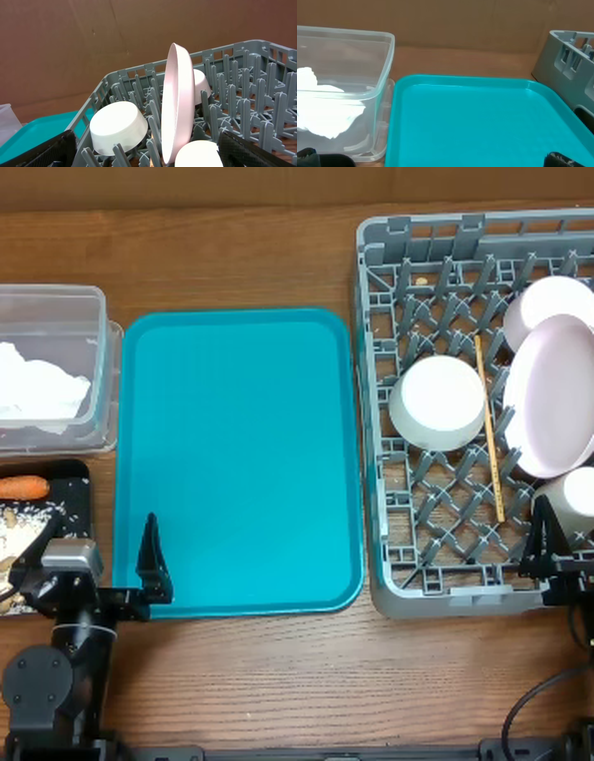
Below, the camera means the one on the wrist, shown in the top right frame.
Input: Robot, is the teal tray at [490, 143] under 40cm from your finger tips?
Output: yes
